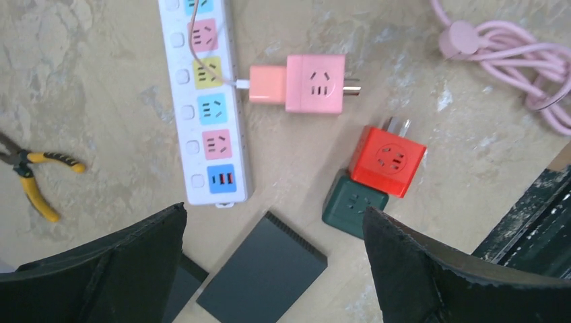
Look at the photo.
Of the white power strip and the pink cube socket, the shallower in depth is the pink cube socket.
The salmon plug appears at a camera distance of 309 millimeters.
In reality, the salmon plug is 41 millimeters wide.
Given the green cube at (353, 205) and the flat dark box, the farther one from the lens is the flat dark box.
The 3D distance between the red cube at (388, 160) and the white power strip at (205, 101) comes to 216 millimeters.
